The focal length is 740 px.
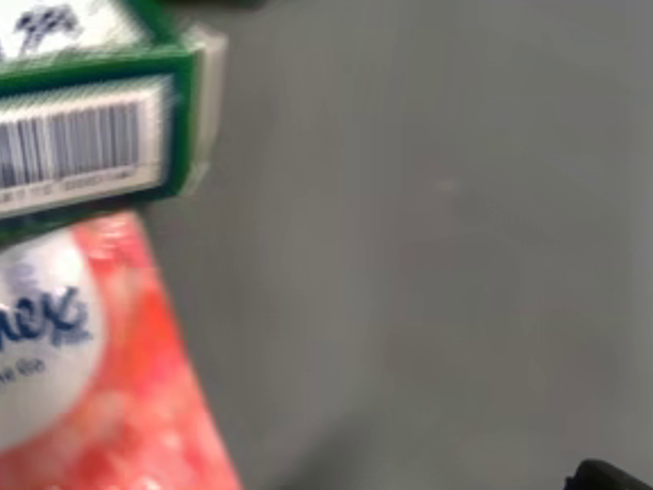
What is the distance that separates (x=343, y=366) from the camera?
0.509ft

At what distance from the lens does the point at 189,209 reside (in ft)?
0.45

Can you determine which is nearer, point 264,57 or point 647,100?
point 264,57

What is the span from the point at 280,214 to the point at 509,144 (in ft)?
0.17

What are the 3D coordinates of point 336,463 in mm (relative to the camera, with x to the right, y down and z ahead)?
(2, 46, 158)

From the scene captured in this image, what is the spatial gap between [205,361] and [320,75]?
6.0 centimetres

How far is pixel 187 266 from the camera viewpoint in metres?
0.14

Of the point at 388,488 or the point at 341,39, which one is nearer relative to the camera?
the point at 341,39

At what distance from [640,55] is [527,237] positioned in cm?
4.6

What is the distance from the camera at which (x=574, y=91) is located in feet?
0.55

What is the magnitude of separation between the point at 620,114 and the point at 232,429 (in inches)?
4.25

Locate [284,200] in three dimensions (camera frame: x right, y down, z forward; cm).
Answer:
(-0.9, -0.9, 14.4)

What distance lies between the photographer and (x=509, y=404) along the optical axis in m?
0.17

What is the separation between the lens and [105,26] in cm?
9.4

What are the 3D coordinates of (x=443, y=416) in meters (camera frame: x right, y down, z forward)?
(0.025, 0.037, 0.167)

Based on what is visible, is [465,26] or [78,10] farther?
[465,26]

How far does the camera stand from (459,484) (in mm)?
171

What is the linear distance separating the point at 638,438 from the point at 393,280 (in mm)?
79

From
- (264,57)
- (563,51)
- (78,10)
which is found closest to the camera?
(78,10)

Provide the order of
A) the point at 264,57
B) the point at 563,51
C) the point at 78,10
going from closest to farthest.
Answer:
the point at 78,10, the point at 264,57, the point at 563,51

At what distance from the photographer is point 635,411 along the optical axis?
18.8 centimetres

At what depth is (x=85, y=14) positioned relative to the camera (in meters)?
0.10

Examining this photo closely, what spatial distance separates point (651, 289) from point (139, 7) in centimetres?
13.8
